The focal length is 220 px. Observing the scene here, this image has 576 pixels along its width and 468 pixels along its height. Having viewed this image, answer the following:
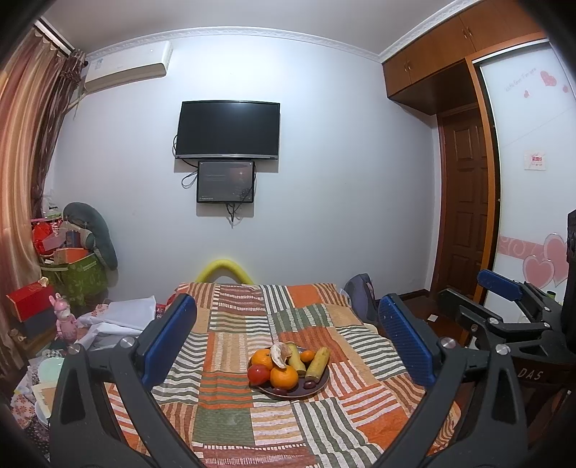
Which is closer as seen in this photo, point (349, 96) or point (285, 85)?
point (285, 85)

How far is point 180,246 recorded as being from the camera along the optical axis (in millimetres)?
1469

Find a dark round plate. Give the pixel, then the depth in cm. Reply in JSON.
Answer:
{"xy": [311, 391], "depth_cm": 39.1}

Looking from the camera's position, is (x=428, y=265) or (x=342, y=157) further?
(x=428, y=265)

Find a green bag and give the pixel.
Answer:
[83,279]

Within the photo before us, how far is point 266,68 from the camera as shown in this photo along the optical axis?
4.695 ft

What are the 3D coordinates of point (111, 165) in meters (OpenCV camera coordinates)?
(-1.376, -0.512, 1.244)

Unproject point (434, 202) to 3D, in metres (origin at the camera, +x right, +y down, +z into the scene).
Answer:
(1.551, -0.315, 1.987)

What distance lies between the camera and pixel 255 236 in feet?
5.239

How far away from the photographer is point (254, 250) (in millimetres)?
1607

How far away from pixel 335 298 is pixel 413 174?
167.6cm

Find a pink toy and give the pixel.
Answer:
(65, 320)

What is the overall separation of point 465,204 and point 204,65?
8.527 ft

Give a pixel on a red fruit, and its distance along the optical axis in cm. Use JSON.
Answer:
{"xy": [259, 373], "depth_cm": 39.5}

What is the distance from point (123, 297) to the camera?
1385mm

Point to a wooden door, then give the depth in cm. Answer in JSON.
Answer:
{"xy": [464, 216], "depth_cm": 161.3}

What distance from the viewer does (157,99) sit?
1.265m

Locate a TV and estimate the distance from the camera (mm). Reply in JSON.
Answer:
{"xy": [229, 130], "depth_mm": 1378}

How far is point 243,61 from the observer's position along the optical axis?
4.518 ft

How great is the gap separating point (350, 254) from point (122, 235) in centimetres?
184.2

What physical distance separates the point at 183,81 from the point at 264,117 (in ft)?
2.492

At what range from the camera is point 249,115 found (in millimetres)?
1396

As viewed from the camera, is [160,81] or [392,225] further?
[392,225]
